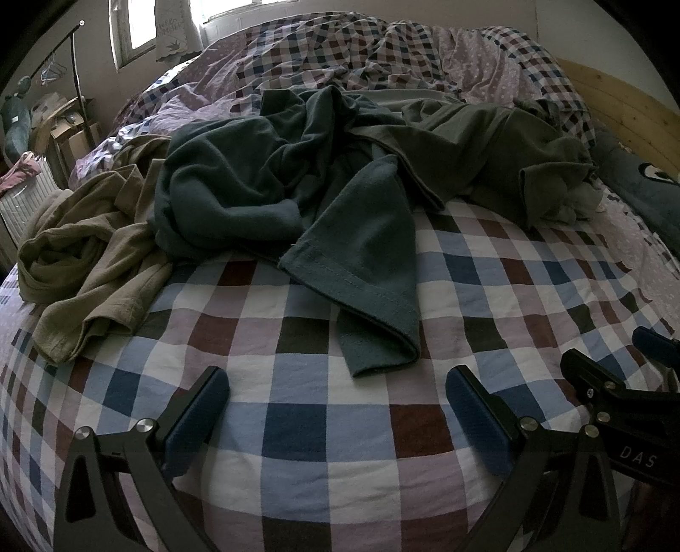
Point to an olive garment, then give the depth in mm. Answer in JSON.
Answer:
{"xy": [480, 144], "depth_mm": 174}

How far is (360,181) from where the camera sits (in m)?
0.154

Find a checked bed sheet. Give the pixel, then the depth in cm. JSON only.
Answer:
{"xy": [322, 429], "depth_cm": 9.5}

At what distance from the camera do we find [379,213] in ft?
0.492

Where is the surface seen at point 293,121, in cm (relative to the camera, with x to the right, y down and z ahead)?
(-4.0, -16.3, 20.6)

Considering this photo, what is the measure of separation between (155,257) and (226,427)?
0.159 m

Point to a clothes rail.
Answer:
(74, 63)

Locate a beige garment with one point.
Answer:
[89, 259]

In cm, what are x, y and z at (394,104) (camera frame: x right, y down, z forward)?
(11.2, -36.1, 39.2)

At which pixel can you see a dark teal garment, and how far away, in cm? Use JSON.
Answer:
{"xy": [272, 191], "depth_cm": 18.6}

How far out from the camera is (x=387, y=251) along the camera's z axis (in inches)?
5.68

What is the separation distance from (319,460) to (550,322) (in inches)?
6.09

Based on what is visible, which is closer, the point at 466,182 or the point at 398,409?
the point at 398,409

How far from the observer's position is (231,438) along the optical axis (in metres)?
0.091

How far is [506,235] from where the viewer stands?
0.174 m

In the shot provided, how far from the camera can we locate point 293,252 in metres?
0.139

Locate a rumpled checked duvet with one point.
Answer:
[361,51]

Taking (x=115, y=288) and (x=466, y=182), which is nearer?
(x=115, y=288)

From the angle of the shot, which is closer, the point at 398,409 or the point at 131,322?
the point at 398,409

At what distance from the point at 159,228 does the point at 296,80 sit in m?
0.519

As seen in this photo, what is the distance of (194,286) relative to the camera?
0.517ft

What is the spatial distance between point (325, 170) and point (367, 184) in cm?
6.1

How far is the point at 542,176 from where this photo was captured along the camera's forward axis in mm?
152
